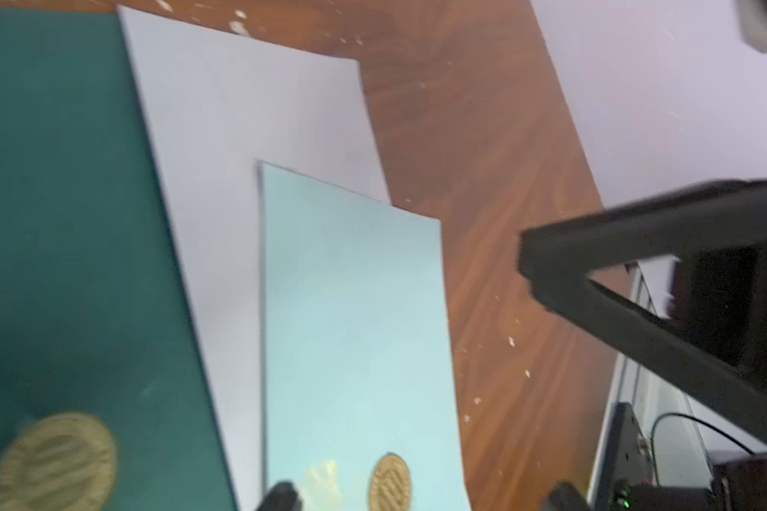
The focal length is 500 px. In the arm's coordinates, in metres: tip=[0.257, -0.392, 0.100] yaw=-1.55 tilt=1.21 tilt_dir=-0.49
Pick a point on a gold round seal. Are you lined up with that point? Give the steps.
Gold round seal: pixel (53, 477)
Where the gripper would land if lowered straight down: (199, 493)
Error right in the image ≈ -0.036 m
Error up in the image ≈ 0.003 m
Image right, in the arm's axes = (cos(yaw), sin(yaw)) = (cos(-1.55), sin(-1.55)) = (0.021, -1.000)
Image up, in the arm's axes = (-sin(yaw), cos(yaw)) = (1.000, 0.021)
Move = error right * image right + error up * image up = -0.036 * (0.021, -1.000) + 0.003 * (1.000, 0.021) = (0.002, 0.036) m
New position = tip + move = (0.257, -0.392) + (0.002, 0.036) = (0.259, -0.356) m
Length of the move = sqrt(0.002^2 + 0.036^2) = 0.036 m
Lined up (within 0.02 m)? 0.036 >= 0.02, so no
